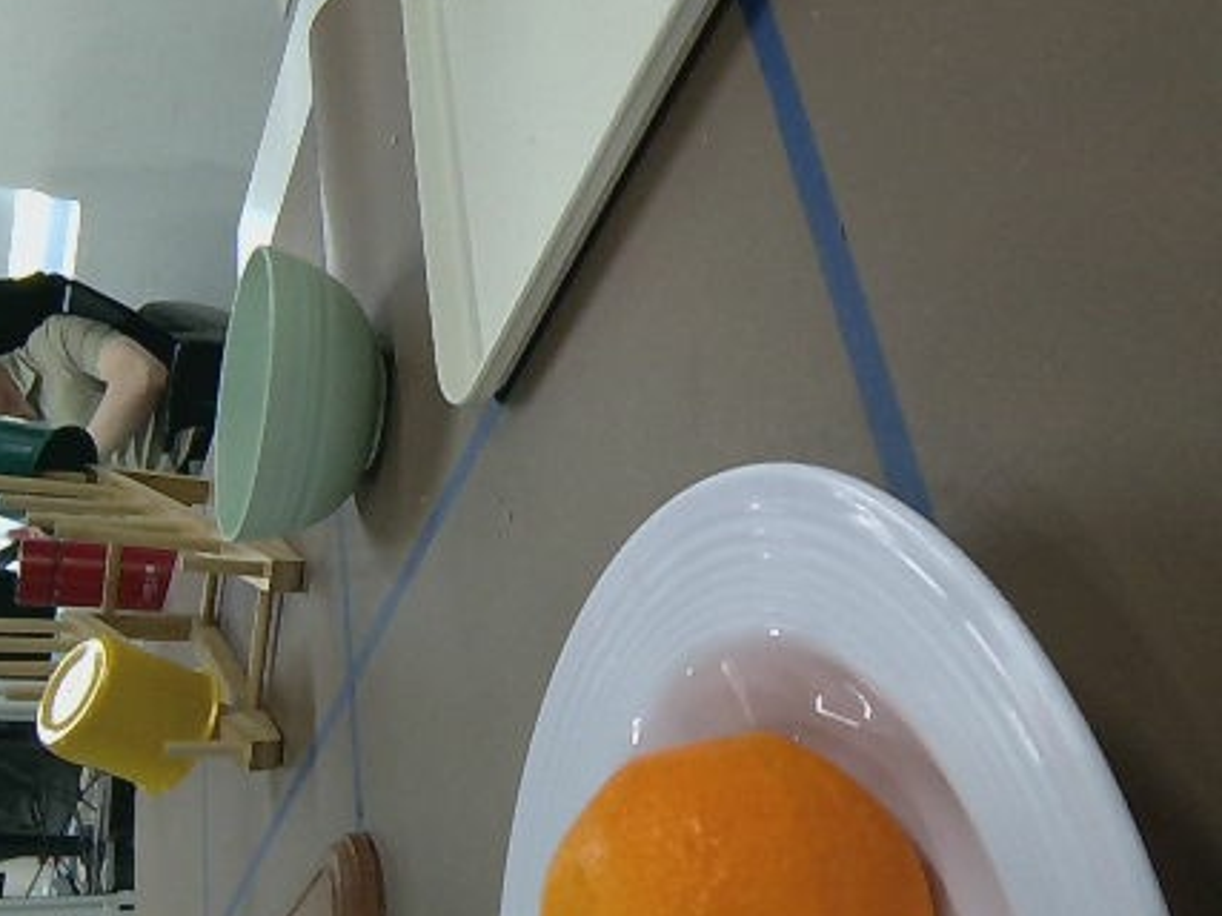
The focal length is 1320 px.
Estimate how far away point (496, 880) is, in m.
0.433
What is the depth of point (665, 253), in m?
0.360
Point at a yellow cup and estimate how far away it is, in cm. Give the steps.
Position in the image: (118, 702)
Edges: (50, 682), (199, 740)
Size in the image = √((199 − 50)² + (740 − 682)²) = 160 px
True size ≈ 8.6 cm
Distance = focal length × true size / size in the image = 1320 × 8.6 / 160 = 71.0 cm
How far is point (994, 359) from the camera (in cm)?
23.7
